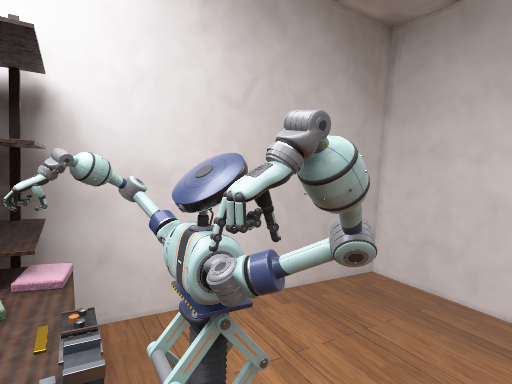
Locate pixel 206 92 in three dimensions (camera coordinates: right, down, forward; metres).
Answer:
(-0.482, -0.969, 3.020)

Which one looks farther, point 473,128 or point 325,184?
point 473,128

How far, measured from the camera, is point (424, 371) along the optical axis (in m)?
2.31

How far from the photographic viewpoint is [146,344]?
8.082 ft

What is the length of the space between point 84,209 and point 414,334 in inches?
122.52

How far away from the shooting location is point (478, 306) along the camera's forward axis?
3421mm

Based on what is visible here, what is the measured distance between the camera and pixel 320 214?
395.8cm

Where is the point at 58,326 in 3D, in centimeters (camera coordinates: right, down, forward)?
(-78.1, 53.2, 122.6)

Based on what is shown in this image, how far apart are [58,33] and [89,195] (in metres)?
1.26

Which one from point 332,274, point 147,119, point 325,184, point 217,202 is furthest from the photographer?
point 332,274

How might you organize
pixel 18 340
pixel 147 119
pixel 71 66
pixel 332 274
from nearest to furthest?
1. pixel 18 340
2. pixel 71 66
3. pixel 147 119
4. pixel 332 274

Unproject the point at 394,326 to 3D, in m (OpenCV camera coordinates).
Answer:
(1.327, 1.289, 2.970)

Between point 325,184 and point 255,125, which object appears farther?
point 255,125

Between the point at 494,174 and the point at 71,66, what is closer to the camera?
the point at 71,66

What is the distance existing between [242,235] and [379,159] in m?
2.39

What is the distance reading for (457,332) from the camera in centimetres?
291.9

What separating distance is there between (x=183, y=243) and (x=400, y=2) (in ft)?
13.55

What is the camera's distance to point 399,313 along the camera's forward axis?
10.675ft

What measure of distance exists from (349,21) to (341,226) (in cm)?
404.6

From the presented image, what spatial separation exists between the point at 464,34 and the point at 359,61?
1.16m

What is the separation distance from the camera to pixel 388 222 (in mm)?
4382

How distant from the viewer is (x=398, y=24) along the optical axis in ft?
13.94

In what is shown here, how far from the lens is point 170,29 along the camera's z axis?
9.151 feet
